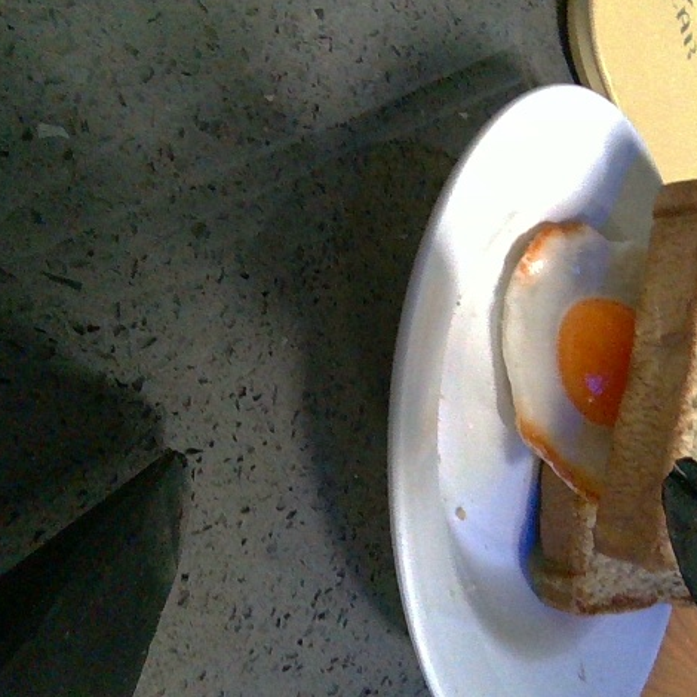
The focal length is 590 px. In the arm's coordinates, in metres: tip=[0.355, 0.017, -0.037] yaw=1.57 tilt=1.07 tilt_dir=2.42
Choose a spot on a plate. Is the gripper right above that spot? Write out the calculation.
Plate: pixel (461, 490)
Where the gripper would land: (265, 469)
Gap right in the picture ~ 0.068 m
Gap up in the picture ~ -0.005 m
Picture right, in the arm's axes = (cos(yaw), sin(yaw)) = (cos(1.57), sin(1.57)) = (0.001, 1.000)
Picture up, in the arm's axes = (-sin(yaw), cos(yaw)) = (-1.000, 0.001)
Move = gap right * picture right + gap up * picture up = 0.068 * (0.001, 1.000) + (-0.005) * (-1.000, 0.001) = (0.005, 0.068) m
Goal = tip + move = (0.355, 0.017) + (0.005, 0.068) = (0.360, 0.085) m
Length of the move = sqrt(0.005**2 + 0.068**2) = 0.068 m
Lined up (within 0.02 m)? 0.068 >= 0.02, so no
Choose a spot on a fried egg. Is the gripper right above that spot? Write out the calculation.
Fried egg: pixel (571, 358)
Where the gripper would land: (265, 469)
Gap right in the picture ~ 0.094 m
Gap up in the picture ~ 0.036 m
Picture right, in the arm's axes = (cos(yaw), sin(yaw)) = (cos(1.57), sin(1.57)) = (0.001, 1.000)
Picture up, in the arm's axes = (-sin(yaw), cos(yaw)) = (-1.000, 0.001)
Move = gap right * picture right + gap up * picture up = 0.094 * (0.001, 1.000) + 0.036 * (-1.000, 0.001) = (-0.036, 0.094) m
Goal = tip + move = (0.355, 0.017) + (-0.036, 0.094) = (0.319, 0.111) m
Length of the move = sqrt((-0.036)**2 + 0.094**2) = 0.101 m
Lined up (within 0.02 m)? 0.101 >= 0.02, so no
